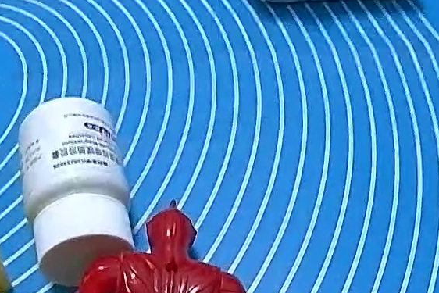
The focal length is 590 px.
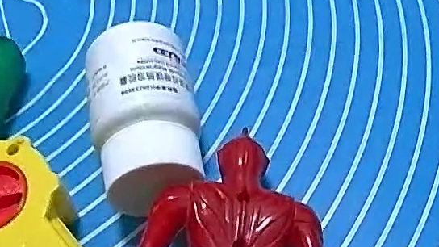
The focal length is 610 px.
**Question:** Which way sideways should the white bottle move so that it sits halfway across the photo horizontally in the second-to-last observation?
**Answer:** Right.

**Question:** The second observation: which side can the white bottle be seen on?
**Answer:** Left.

